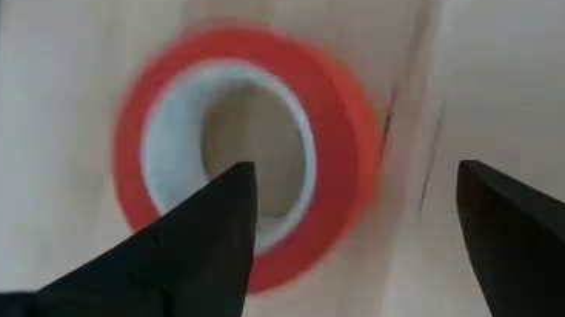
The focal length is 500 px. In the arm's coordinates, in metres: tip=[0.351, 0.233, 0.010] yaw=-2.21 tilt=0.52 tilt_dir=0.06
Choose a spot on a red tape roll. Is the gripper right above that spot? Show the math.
Red tape roll: at (222, 59)
Going straight down, the gripper lands at: (381, 182)
Error right in the image ≈ -0.037 m
Error up in the image ≈ 0.030 m
Image right, in the arm's axes = (cos(yaw), sin(yaw)) = (cos(-2.21), sin(-2.21)) = (-0.597, -0.803)
Image up, in the arm's axes = (-sin(yaw), cos(yaw)) = (0.803, -0.597)
Move = error right * image right + error up * image up = -0.037 * (-0.597, -0.803) + 0.030 * (0.803, -0.597) = (0.046, 0.012) m
New position = tip + move = (0.351, 0.233) + (0.046, 0.012) = (0.397, 0.245) m
Length of the move = sqrt(0.046^2 + 0.012^2) = 0.048 m
Lined up (within 0.02 m)? 0.048 >= 0.02, so no
